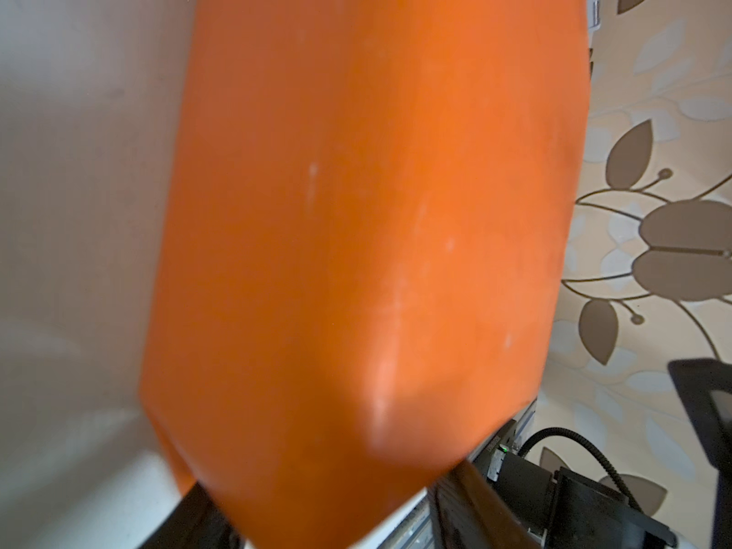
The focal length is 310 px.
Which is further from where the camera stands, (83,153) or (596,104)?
(596,104)

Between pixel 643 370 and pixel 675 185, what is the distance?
0.292 meters

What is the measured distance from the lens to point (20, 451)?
6.7cm

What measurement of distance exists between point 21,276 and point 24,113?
0.106ft

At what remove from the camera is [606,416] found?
0.595 metres

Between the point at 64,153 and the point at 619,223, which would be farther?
the point at 619,223

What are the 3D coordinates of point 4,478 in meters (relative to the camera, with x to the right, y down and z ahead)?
(-0.085, 0.045, 0.065)

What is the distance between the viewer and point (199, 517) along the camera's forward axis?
6.0 centimetres

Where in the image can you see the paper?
(356,238)

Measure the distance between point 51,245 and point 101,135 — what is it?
27 millimetres

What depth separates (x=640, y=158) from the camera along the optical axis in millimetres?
565

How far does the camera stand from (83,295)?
0.071 m

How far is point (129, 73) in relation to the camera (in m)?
0.069

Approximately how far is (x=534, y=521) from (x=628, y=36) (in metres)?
0.737

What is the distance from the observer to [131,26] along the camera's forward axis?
0.068 meters

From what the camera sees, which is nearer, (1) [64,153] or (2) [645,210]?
(1) [64,153]

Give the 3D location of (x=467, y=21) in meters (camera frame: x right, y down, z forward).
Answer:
(0.016, -0.039, 0.051)

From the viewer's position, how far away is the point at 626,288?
0.576 metres
